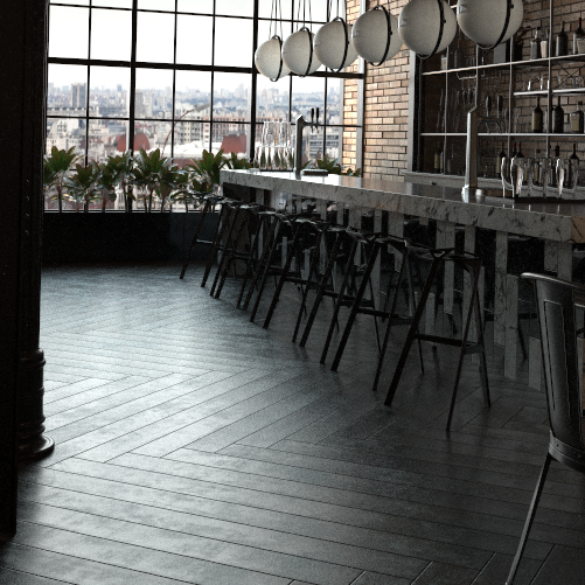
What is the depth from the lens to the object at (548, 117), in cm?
806.5
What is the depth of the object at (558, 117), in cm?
791.3
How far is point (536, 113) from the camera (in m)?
8.148
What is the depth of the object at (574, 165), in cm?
765.7
